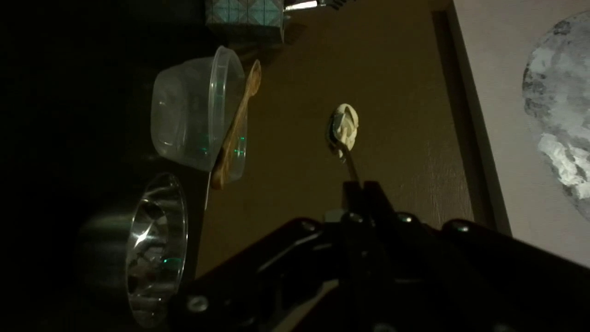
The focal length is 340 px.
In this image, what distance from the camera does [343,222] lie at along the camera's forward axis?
0.126 m

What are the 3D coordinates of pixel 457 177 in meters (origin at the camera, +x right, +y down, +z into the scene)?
(0.305, 0.019, 0.648)

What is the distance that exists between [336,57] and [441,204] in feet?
1.272

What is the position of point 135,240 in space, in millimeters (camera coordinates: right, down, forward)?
(-132, 59, 275)

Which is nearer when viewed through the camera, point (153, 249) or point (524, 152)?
point (153, 249)

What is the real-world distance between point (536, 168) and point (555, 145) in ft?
0.221

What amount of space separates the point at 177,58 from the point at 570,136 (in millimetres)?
716

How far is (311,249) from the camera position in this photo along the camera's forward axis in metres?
0.114

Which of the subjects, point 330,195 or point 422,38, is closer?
point 330,195

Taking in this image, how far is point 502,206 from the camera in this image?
1.969ft

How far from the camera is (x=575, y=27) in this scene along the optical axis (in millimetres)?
758

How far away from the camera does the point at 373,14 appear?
0.814 meters

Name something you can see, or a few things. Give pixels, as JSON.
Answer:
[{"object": "metal spoon", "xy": [351, 168]}]

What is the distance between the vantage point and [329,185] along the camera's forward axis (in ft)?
2.114

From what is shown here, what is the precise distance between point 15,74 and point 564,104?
33.46 inches

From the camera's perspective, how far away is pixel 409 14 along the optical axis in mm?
813

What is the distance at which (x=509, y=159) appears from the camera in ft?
2.067
